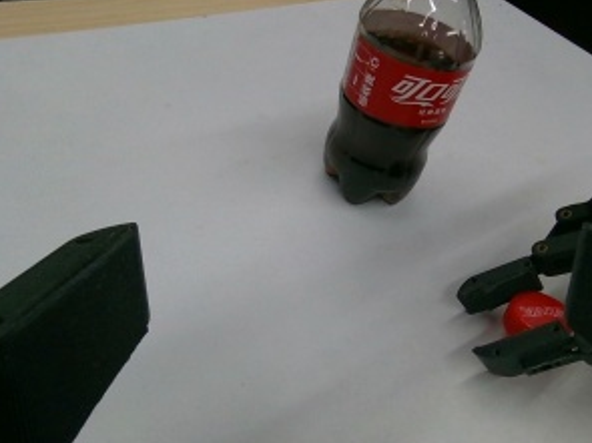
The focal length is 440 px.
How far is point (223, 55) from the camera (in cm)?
34.8
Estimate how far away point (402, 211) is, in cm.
27.6
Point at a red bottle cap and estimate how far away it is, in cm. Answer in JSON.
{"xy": [534, 309], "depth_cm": 21.1}
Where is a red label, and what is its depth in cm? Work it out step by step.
Location: (402, 93)
Edge pixels: (348, 72), (452, 103)
Apparent size = sqrt((452 - 348)^2 + (103 - 72)^2) = 109 px
True size ≈ 5.4 cm
Depth = focal length * true size / apparent size = 440 * 5.4 / 109 = 21.8 cm
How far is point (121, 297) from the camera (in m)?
0.080
